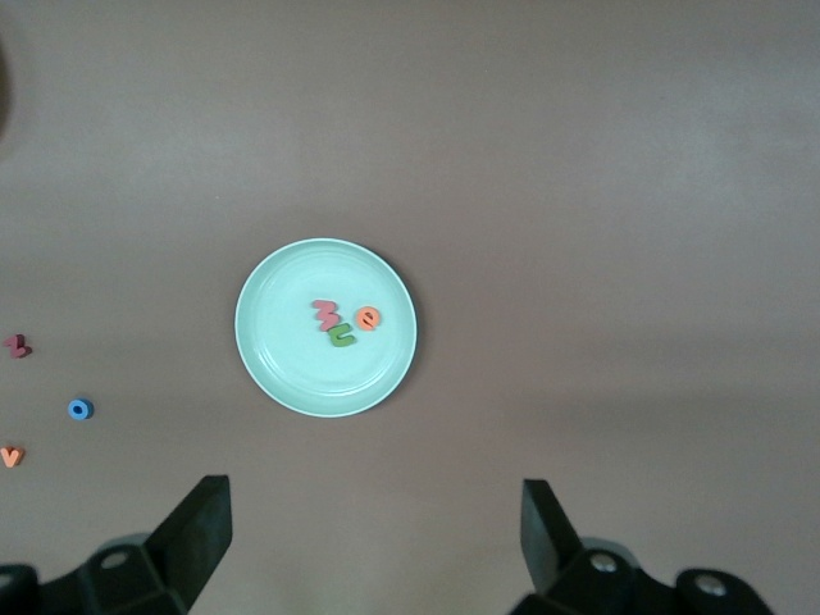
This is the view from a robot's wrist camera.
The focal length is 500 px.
Which side would I find the blue plate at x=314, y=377 on relative to my fingers, left or right? -> left
how much further does the gripper need to advance to be level with the blue plate
Use cm. Round it. Digits only. -> 40
